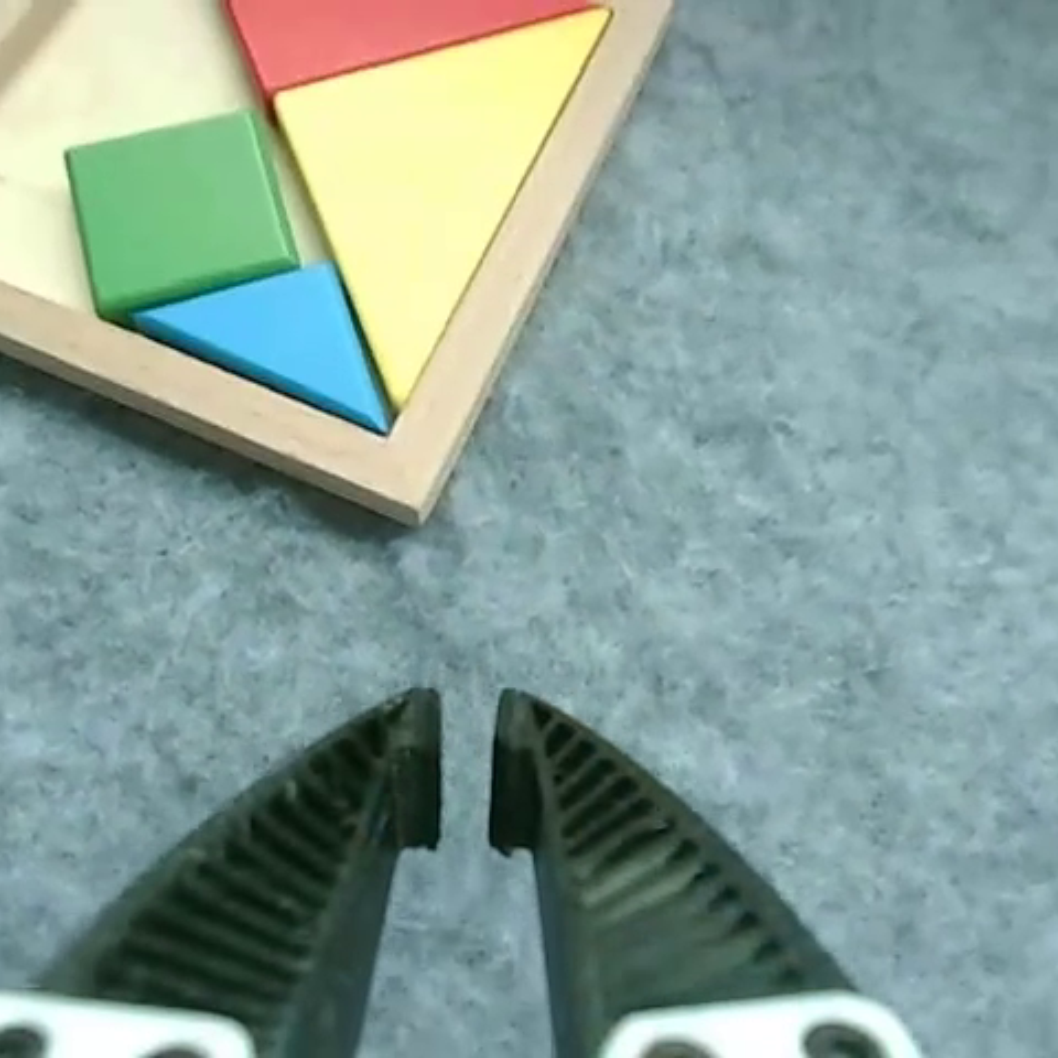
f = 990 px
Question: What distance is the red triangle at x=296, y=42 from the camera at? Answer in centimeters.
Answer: around 18.6 cm

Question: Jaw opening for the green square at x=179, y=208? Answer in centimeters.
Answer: around 3.5 cm

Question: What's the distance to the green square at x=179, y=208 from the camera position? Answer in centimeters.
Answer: around 17.1 cm

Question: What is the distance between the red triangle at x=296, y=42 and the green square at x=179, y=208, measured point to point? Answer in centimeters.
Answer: around 4.2 cm

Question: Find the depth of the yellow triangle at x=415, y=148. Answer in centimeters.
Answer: around 17.9 cm

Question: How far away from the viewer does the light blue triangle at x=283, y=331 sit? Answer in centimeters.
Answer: around 16.5 cm

